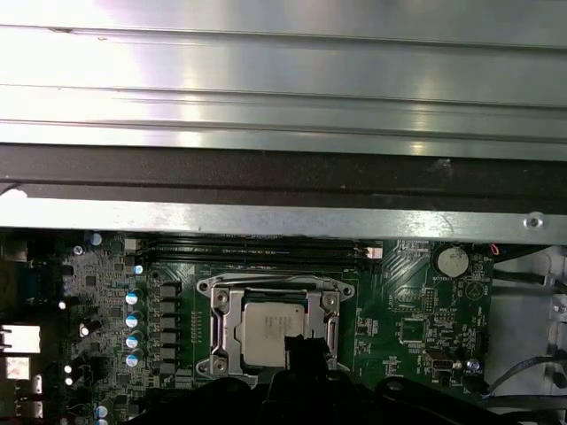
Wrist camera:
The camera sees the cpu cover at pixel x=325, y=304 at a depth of 22.3 cm.
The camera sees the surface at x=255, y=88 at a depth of 24.5 cm.
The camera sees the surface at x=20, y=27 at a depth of 23.8 cm.
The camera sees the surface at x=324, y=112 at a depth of 24.8 cm.
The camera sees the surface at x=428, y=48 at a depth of 24.1 cm.
